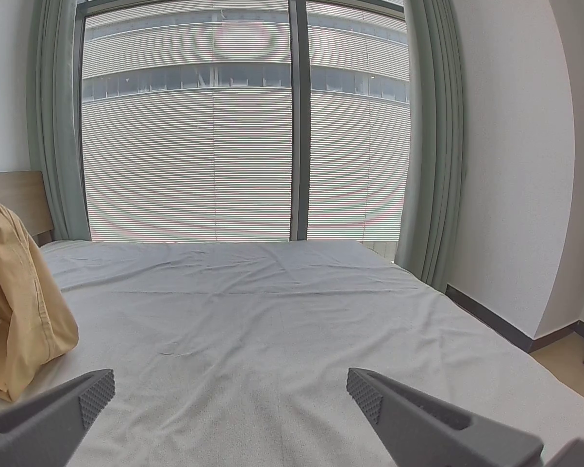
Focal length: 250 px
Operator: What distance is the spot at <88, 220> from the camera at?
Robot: 126.1 centimetres
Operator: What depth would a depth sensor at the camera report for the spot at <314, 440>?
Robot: 31.9 centimetres
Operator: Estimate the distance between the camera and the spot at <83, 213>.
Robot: 119.5 centimetres
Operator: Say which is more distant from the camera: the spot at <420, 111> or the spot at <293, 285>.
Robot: The spot at <420, 111>
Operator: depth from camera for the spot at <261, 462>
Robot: 27.5 centimetres
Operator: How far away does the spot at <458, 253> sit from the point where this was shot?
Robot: 158.1 centimetres
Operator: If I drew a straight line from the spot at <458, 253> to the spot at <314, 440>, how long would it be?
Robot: 166.6 centimetres
